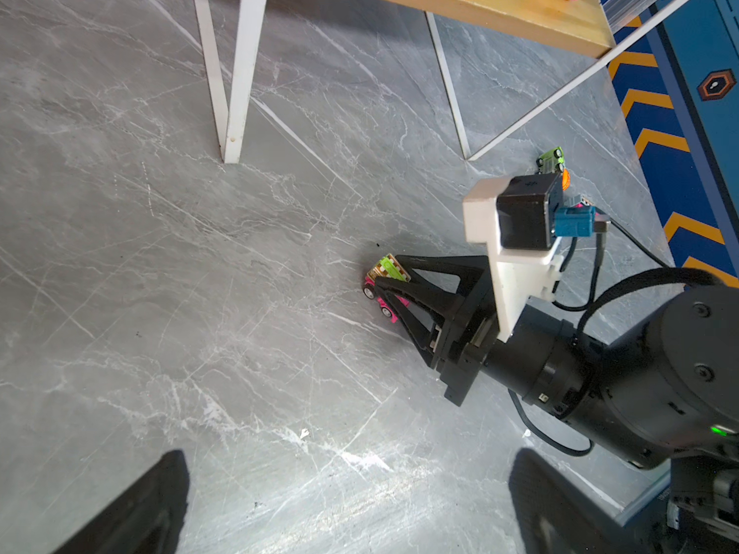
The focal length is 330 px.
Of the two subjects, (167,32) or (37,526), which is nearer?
(37,526)

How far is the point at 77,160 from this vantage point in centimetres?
22.3

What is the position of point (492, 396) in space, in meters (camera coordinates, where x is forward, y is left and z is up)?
(0.355, -0.128, -0.117)

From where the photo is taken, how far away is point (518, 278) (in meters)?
0.206

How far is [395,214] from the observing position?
346 mm

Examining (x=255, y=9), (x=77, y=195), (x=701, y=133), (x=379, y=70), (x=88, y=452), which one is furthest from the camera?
(x=701, y=133)

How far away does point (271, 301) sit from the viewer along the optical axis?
0.266 m

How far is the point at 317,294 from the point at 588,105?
601 millimetres

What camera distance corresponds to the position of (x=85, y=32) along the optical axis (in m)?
0.243

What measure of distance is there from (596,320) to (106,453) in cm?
54.5

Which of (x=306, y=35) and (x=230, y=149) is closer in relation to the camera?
(x=230, y=149)

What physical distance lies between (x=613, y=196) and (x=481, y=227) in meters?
0.519

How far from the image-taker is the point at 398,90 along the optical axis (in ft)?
1.270

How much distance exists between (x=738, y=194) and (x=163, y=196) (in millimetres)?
852

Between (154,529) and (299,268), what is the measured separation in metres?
0.217

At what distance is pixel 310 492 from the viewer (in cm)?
24.9

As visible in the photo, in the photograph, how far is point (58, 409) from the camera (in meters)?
0.191

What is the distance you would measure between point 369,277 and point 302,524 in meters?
0.185

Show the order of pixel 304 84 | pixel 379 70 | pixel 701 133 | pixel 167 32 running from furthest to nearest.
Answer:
pixel 701 133, pixel 379 70, pixel 304 84, pixel 167 32

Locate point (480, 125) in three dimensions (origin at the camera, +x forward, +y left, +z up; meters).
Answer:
(0.444, -0.143, 0.185)

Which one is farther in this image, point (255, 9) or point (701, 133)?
point (701, 133)

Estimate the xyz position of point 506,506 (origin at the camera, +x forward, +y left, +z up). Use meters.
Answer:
(0.332, -0.133, -0.210)

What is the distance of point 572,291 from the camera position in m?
0.458
